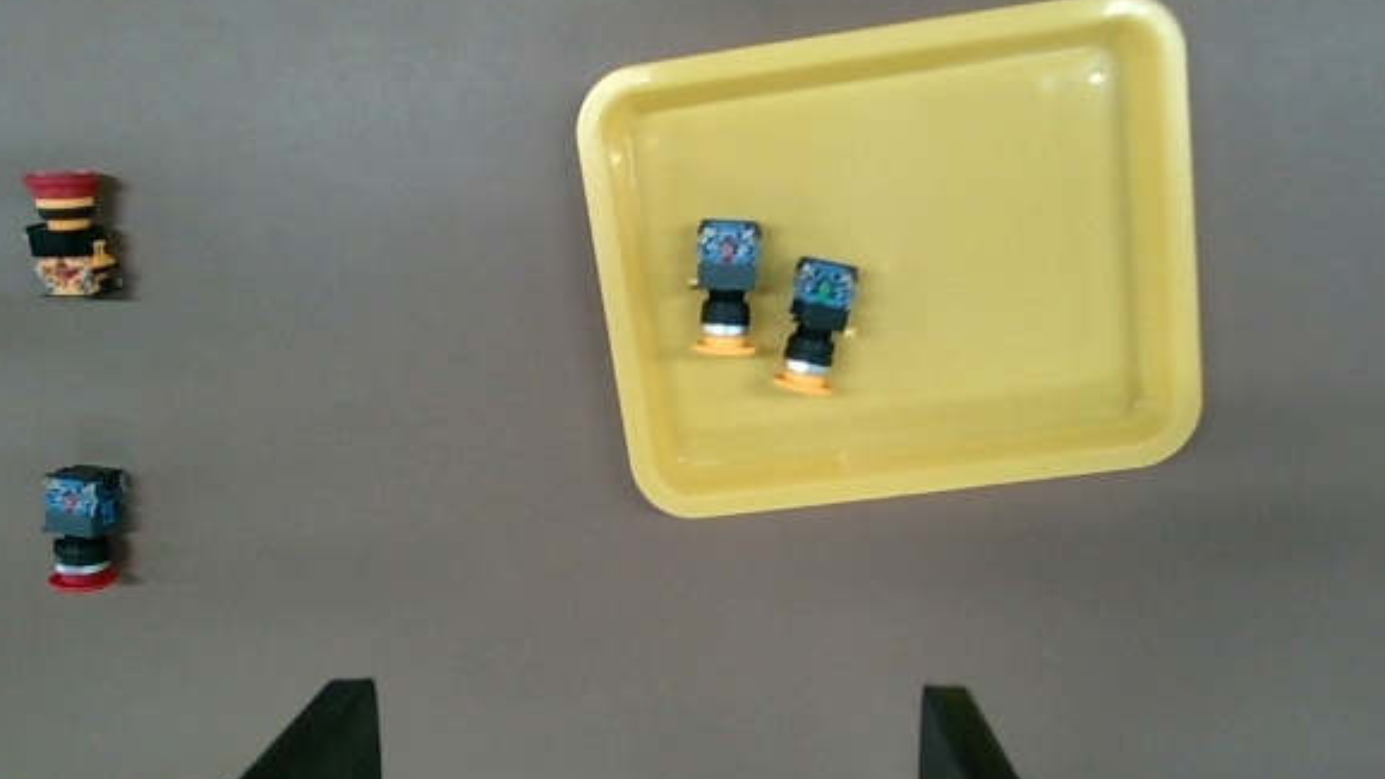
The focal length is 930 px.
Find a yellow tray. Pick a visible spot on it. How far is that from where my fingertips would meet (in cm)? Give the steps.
Where the fingertips would meet: pixel (661, 710), depth ≈ 16.4 cm
Yellow tray: pixel (1098, 250), depth ≈ 54.3 cm
Forward = object depth − fingertip depth = 54.3 − 16.4 = 37.9 cm
Right of the fingertips ≈ 23.2 cm
Down from the fingertips ≈ -13.2 cm
Distance = √(forward² + right² + down²) = √(37.9² + 23.2² + (-13.2)²) = 46.4 cm
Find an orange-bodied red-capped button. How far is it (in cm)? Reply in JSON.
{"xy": [70, 236], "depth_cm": 55.7}
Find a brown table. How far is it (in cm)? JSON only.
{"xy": [310, 10], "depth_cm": 54.6}
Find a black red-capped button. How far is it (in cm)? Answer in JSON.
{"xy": [85, 526], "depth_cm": 58.9}
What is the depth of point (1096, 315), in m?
0.55
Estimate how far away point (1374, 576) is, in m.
0.57
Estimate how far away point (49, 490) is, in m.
0.59
